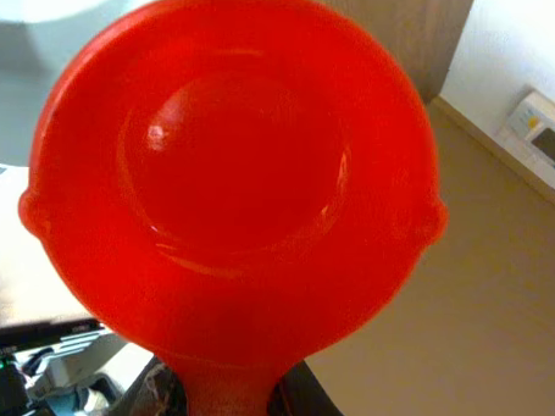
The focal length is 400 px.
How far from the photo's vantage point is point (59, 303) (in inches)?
18.43

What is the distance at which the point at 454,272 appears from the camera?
739mm

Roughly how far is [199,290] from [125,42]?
56 mm

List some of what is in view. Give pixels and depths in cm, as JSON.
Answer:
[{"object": "red scoop", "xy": [236, 175], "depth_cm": 9.4}]

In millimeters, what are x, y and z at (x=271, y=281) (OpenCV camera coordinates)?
(-2, 18, 97)

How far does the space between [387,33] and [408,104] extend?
466 millimetres

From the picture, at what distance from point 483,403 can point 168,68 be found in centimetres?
77.8

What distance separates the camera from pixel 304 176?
0.314 ft

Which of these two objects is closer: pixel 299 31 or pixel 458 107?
pixel 299 31

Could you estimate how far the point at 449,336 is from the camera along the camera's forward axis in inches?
27.91

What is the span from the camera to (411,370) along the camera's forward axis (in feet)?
2.29

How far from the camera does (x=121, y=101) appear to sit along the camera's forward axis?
0.08 m

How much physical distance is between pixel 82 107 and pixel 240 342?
5.6cm

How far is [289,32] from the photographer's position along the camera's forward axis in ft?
0.24

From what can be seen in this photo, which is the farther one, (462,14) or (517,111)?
(517,111)

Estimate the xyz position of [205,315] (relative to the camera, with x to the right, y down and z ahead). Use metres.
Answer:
(-0.016, 0.024, 0.087)

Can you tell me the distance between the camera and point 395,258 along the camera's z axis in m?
0.09

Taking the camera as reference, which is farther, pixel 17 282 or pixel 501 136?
pixel 501 136
